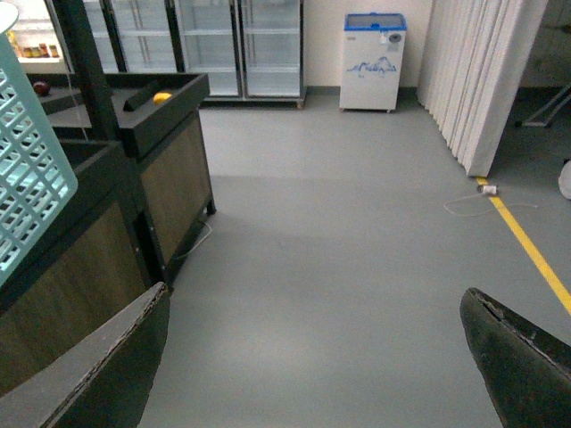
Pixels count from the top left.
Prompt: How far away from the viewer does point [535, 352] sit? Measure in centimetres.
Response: It's 7.3 centimetres away.

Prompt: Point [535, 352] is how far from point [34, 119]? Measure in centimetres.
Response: 40.8 centimetres or so.

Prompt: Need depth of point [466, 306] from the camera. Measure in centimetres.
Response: Estimated at 9.8 centimetres.

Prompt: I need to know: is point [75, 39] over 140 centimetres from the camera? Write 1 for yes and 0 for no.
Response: 0

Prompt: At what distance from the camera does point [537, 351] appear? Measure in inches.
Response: Roughly 2.9 inches.

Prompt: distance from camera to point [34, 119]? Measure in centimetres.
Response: 33.3 centimetres, roughly.

